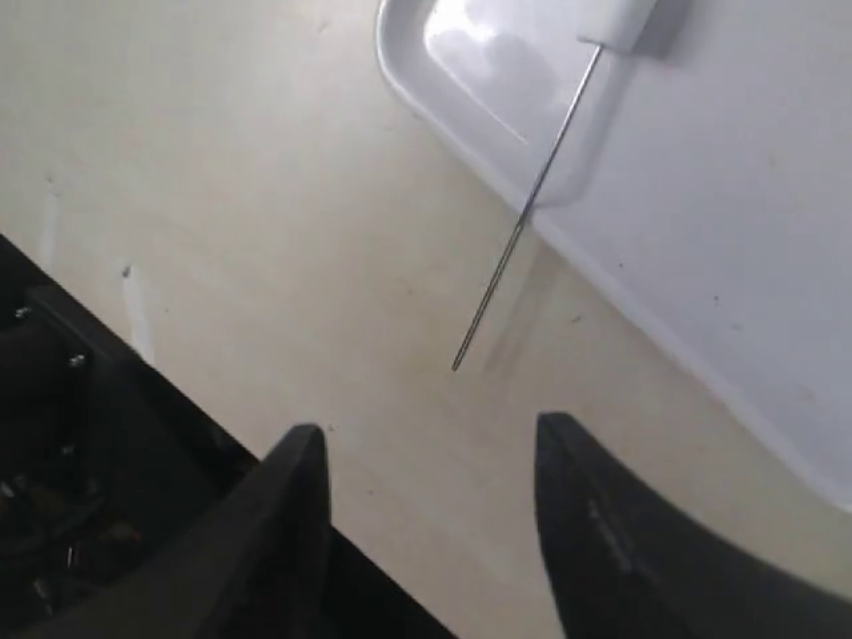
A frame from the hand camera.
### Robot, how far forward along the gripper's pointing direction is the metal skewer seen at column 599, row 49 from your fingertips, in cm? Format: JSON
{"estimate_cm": 13.8}

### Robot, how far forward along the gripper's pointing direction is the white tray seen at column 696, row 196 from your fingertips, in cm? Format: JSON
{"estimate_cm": 10.7}

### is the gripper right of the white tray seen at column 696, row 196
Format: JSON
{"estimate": false}

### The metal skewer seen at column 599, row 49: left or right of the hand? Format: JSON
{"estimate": "right"}

